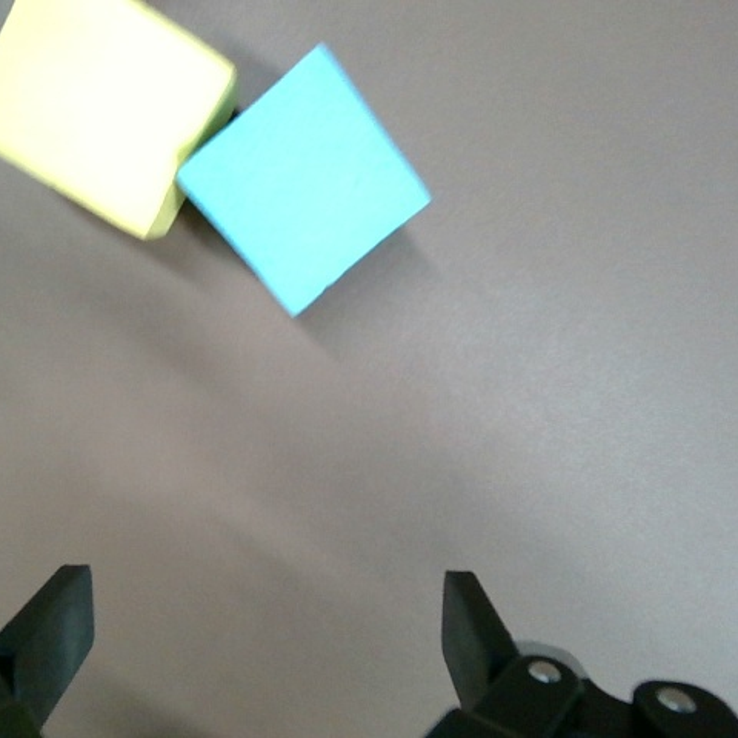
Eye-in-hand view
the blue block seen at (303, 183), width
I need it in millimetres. about 59 mm
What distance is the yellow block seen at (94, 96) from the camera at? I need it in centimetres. about 17.7 cm
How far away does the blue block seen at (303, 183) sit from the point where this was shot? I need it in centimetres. about 18.7 cm
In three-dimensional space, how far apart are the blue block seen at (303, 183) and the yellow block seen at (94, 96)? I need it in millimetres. about 67 mm
